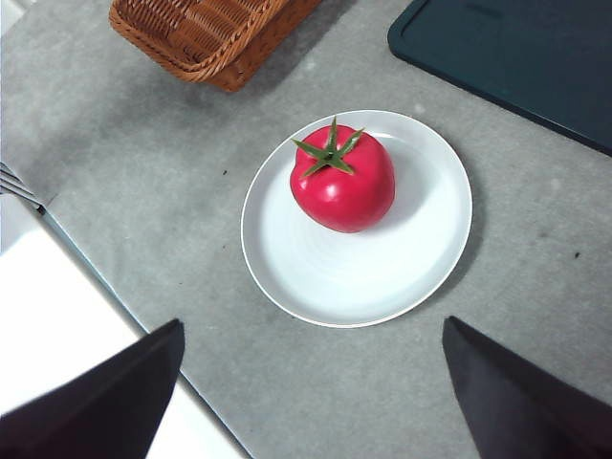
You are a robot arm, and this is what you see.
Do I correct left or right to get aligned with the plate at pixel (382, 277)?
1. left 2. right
2
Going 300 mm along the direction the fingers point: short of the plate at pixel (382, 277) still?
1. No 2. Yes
1
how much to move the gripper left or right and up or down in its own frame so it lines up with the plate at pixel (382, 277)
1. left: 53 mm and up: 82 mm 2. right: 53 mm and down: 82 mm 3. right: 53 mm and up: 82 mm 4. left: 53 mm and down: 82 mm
2
